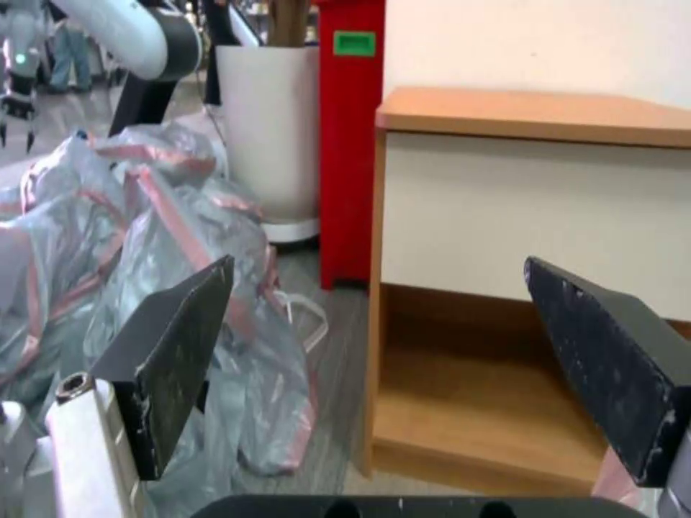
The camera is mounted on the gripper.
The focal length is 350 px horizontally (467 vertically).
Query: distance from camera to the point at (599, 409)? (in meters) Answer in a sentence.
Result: The z-distance from the camera to the point at (599, 409) is 0.087 m.
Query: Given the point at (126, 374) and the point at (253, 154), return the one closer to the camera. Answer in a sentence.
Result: Between the point at (126, 374) and the point at (253, 154), the one closer to the camera is the point at (126, 374).
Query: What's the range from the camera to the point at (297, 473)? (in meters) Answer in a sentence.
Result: The scene depth at the point at (297, 473) is 0.569 m.
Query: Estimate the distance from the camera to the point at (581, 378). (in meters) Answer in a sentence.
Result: Seen from the camera, the point at (581, 378) lies at a depth of 0.093 m.
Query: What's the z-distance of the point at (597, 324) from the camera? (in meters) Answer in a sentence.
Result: Along the camera's viewing axis, the point at (597, 324) is 0.088 m out.
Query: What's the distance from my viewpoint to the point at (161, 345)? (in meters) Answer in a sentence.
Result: The distance from the camera to the point at (161, 345) is 0.081 m.
